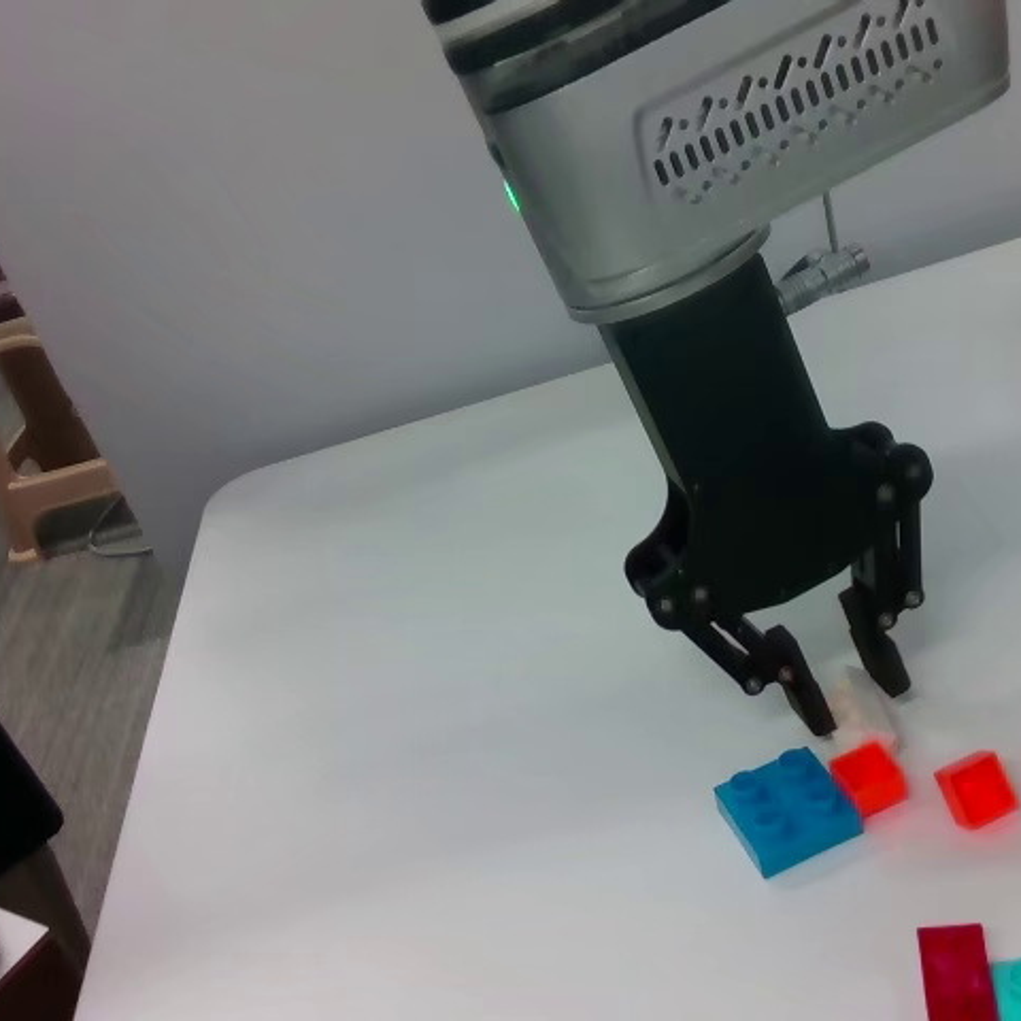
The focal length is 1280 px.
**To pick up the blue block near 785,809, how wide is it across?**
about 0.03 meters

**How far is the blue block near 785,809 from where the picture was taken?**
about 0.36 meters

